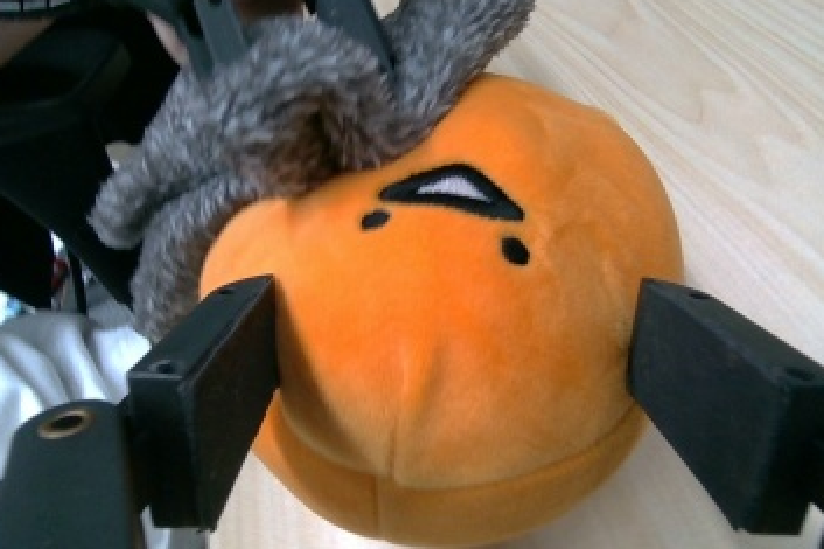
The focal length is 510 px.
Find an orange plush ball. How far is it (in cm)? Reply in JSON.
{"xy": [435, 328], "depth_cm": 8.9}
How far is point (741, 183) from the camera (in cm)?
19.5
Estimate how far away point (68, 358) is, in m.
0.318
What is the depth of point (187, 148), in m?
0.123
